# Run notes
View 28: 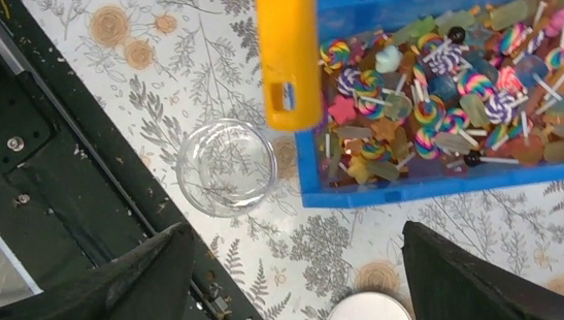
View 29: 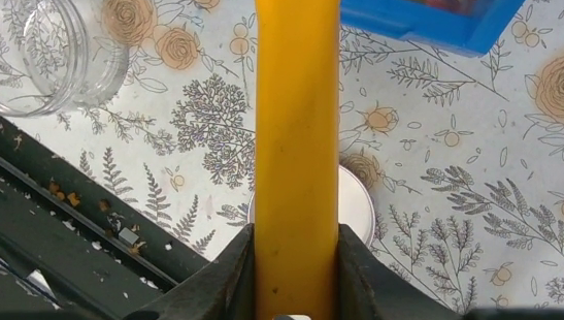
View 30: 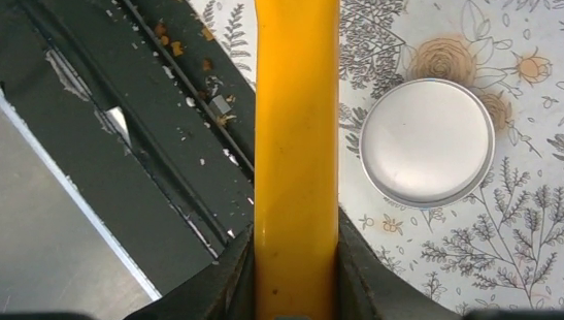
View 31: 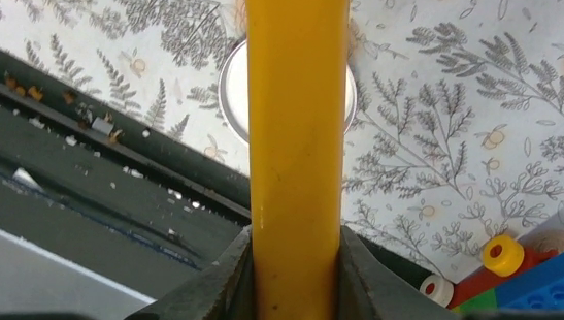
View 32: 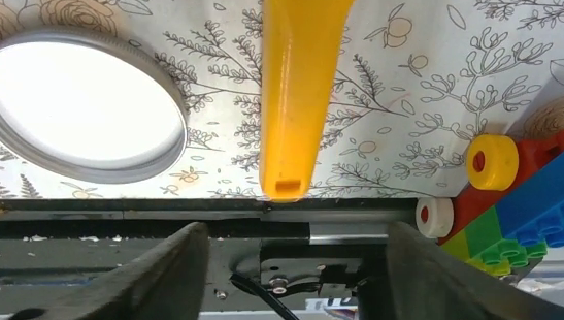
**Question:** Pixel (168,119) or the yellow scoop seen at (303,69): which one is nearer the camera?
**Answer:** yellow scoop seen at (303,69)

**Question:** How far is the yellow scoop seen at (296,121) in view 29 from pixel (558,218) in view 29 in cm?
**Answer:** 24.8

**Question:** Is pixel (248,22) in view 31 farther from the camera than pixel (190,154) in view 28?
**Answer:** No.

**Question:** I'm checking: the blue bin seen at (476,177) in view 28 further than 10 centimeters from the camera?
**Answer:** Yes.

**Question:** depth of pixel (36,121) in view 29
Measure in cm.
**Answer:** 33.1

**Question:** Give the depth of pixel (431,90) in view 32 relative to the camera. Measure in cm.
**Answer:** 19.8

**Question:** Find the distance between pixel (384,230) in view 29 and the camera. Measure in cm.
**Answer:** 30.0

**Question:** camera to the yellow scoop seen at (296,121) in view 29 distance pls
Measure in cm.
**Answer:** 11.5

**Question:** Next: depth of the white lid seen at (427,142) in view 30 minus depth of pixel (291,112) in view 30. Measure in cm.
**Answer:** 17.9

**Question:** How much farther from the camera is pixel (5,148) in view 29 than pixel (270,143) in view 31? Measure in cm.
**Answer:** 25.9

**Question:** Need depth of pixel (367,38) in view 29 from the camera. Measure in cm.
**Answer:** 28.5

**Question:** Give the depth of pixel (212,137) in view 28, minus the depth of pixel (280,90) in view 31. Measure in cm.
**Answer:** 33.7

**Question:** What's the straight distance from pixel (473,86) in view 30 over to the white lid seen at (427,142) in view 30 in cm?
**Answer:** 4.5

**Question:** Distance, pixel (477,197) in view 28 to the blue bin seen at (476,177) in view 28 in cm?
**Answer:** 11.7

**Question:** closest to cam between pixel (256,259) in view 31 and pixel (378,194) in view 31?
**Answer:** pixel (256,259) in view 31

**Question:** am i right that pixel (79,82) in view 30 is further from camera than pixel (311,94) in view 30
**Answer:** Yes.

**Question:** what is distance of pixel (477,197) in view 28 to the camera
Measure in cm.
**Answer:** 41.0

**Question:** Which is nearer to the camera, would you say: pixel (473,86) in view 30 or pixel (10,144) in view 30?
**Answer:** pixel (473,86) in view 30

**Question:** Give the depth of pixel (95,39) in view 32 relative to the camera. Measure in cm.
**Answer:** 17.0

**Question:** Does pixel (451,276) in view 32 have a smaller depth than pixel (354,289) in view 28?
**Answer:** Yes.

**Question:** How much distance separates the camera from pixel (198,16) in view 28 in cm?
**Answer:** 43.7

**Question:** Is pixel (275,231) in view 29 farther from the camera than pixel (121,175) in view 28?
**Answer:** No.

